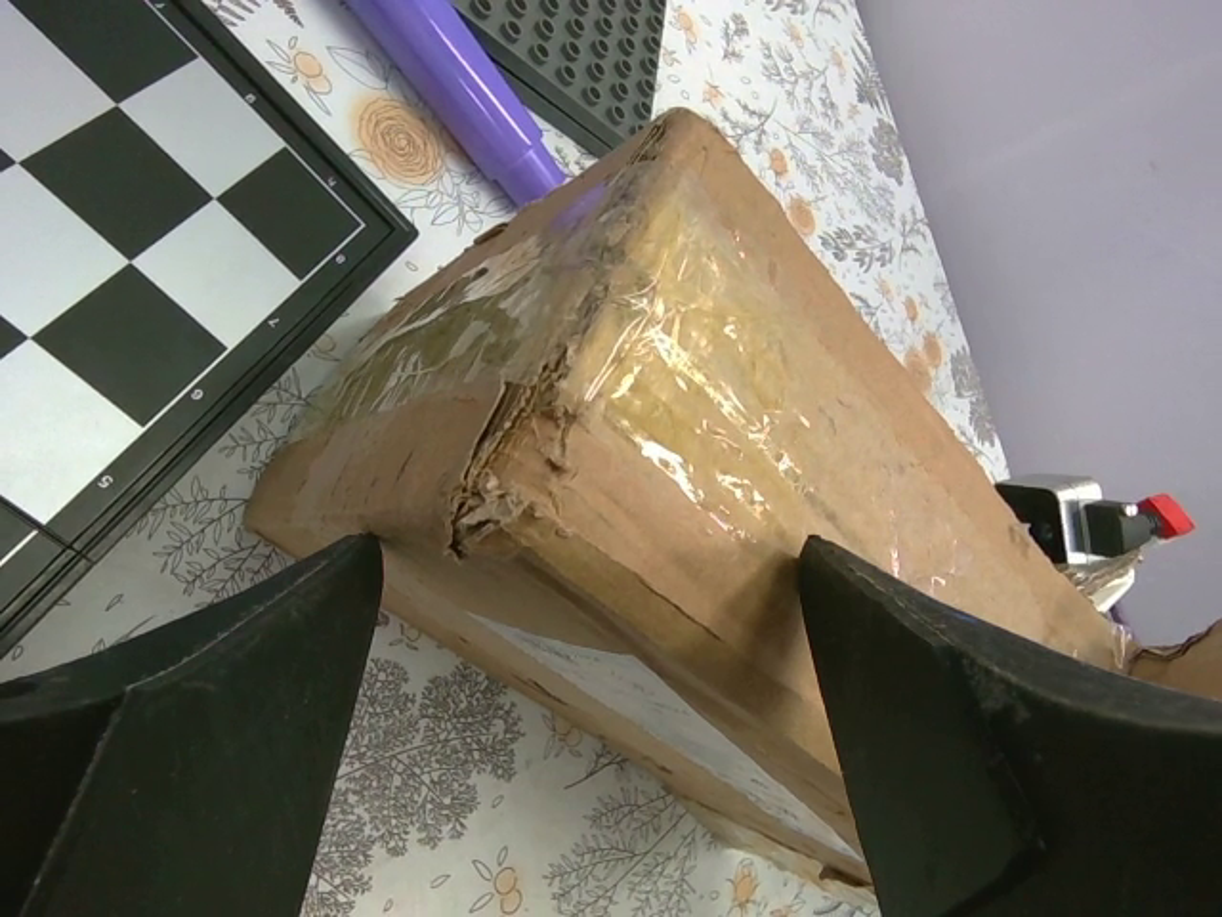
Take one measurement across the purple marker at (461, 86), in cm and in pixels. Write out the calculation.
Actual size ≈ 3.1 cm
Edges: (433, 109), (491, 62)
Size in the image = √((491 - 433)² + (109 - 62)²) = 75 px
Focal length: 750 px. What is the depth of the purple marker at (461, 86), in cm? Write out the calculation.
Depth = focal length · actual size / size in the image = 750 · 3.1 / 75 = 31.0 cm
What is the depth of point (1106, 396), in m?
0.628
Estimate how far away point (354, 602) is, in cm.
13.3
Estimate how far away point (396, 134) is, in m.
0.310
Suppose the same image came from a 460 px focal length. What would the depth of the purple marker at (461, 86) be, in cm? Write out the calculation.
Depth = focal length · actual size / size in the image = 460 · 3.1 / 75 = 19.0 cm
